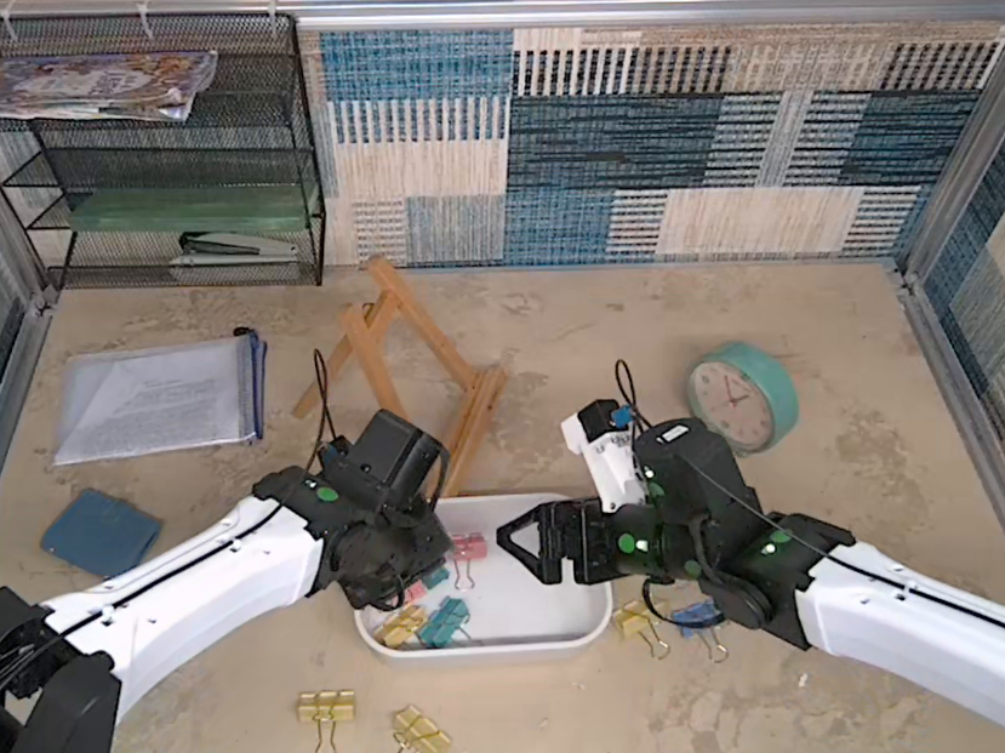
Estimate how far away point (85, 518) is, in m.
0.988
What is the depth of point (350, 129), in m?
1.094
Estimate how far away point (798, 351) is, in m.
1.133
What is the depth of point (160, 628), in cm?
49.2
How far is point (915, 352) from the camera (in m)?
1.144
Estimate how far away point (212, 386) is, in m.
1.106
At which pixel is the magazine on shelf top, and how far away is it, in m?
(63, 85), 0.891 m
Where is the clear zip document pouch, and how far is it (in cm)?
(209, 392), 108.9 cm
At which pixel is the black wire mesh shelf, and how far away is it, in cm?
(229, 190), 115.0 cm
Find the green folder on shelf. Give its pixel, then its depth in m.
(241, 210), 1.024 m
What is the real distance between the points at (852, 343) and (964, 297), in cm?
15.9
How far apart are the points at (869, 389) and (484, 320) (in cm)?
47.4
